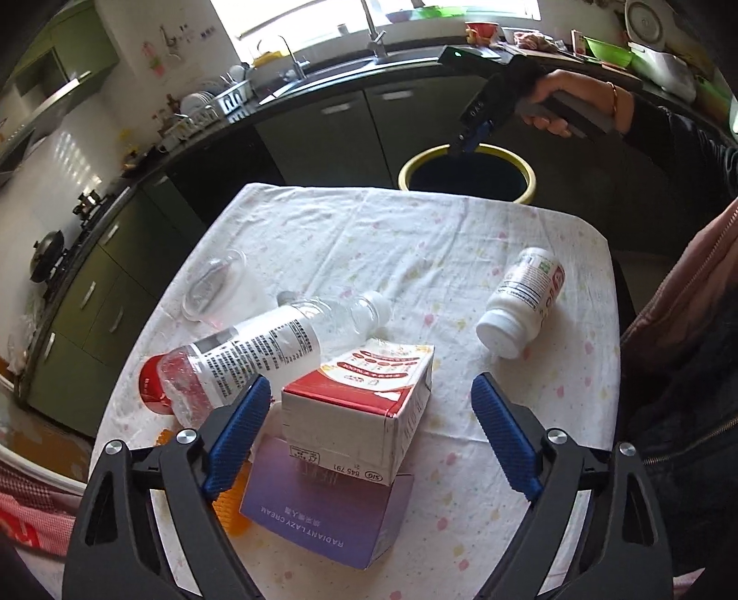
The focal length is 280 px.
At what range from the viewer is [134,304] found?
3.647 feet

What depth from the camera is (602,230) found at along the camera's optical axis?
2.581ft

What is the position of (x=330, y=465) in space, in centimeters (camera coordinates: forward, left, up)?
(11.3, 1.6, -7.3)

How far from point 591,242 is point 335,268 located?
288mm

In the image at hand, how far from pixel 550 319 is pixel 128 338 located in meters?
1.640

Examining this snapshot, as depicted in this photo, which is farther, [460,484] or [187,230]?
[187,230]

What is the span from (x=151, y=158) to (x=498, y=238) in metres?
1.840

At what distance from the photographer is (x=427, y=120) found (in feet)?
2.222

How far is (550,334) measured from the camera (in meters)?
0.198

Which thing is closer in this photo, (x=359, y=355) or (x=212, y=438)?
(x=212, y=438)

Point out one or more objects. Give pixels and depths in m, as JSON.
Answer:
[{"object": "bin", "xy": [466, 173], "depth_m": 0.501}, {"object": "purple box", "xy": [322, 521], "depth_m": 0.106}]

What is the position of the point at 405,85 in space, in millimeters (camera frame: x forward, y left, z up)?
(594, -105, 592)

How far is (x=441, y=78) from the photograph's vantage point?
552 millimetres

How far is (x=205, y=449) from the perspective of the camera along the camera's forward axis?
68 mm

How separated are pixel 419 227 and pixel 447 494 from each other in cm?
26.2

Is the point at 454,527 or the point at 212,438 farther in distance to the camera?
the point at 454,527

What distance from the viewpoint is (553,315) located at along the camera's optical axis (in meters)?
0.206

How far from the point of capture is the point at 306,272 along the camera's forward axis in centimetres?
31.5
